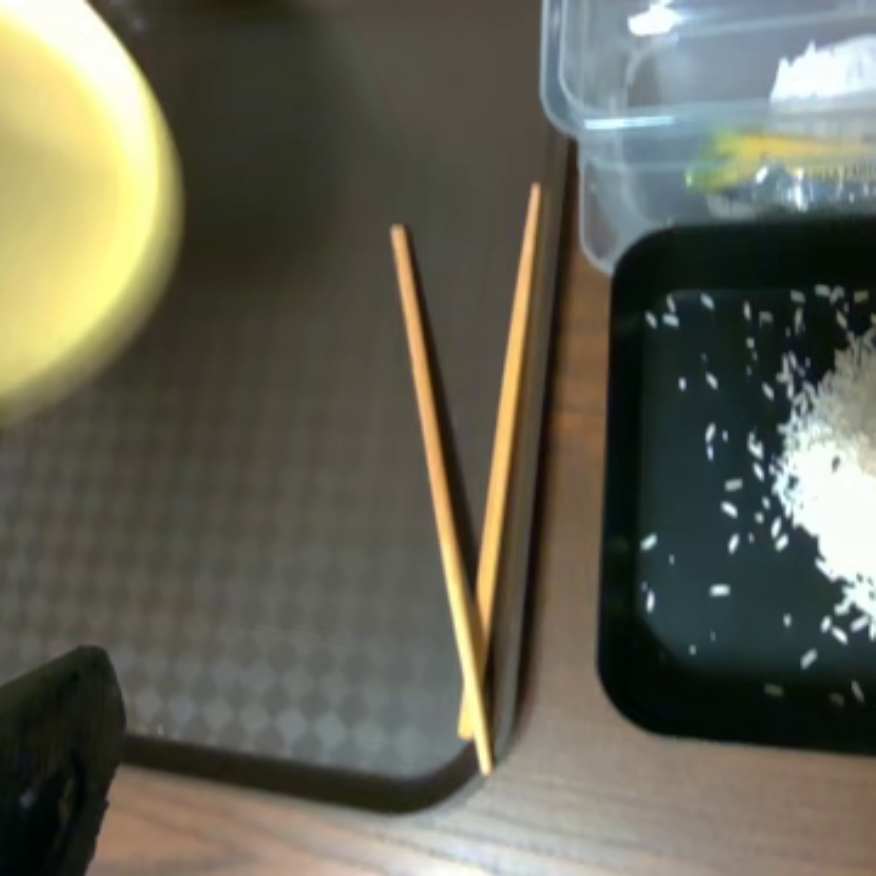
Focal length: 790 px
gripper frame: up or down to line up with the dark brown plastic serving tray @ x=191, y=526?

down

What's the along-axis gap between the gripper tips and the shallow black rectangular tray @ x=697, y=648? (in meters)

~0.166m

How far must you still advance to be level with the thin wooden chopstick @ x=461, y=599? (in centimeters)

~18.9cm

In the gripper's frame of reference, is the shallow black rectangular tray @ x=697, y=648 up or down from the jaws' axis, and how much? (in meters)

down: 0.126m

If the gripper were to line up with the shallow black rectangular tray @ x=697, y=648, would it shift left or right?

right

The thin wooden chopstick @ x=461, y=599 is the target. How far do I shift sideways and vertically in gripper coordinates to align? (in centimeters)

left: 1.6cm; down: 12.0cm

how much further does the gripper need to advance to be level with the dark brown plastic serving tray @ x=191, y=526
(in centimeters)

~24.1cm

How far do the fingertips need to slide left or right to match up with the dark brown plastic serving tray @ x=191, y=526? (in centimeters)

left: 14.4cm

